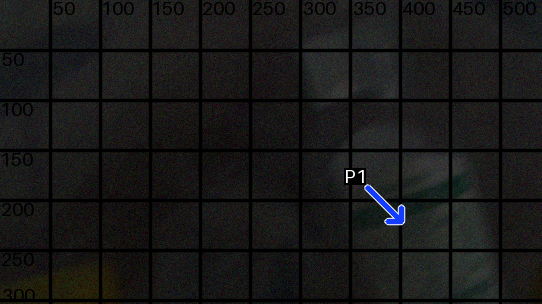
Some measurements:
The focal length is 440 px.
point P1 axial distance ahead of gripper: 4.8 centimetres
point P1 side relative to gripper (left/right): Right
